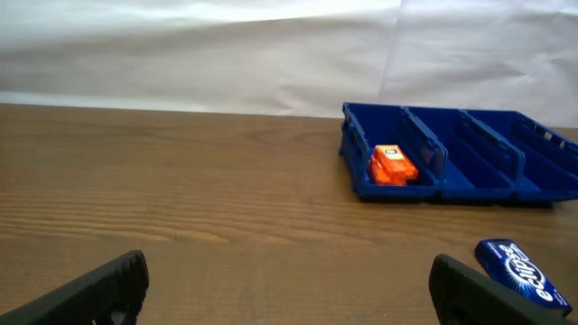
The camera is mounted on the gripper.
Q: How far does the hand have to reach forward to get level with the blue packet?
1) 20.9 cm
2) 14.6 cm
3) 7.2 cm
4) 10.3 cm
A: 2
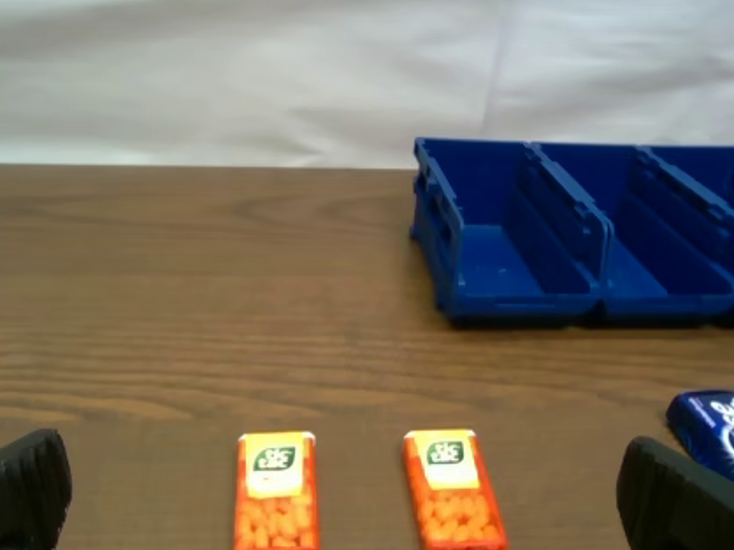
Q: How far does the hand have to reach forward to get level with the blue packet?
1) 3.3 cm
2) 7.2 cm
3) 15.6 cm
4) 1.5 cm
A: 3
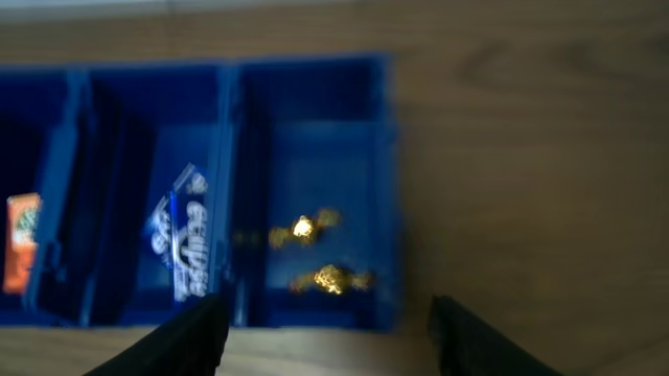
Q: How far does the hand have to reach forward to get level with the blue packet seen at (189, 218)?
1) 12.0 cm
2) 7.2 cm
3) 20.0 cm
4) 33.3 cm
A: 1
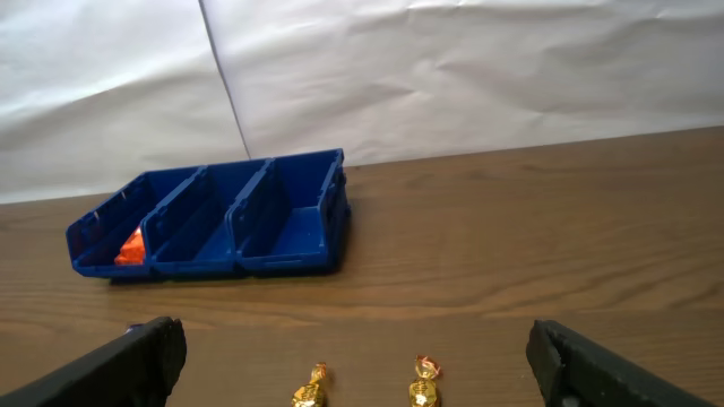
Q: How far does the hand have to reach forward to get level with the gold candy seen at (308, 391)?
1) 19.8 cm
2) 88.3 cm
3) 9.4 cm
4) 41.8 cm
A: 3
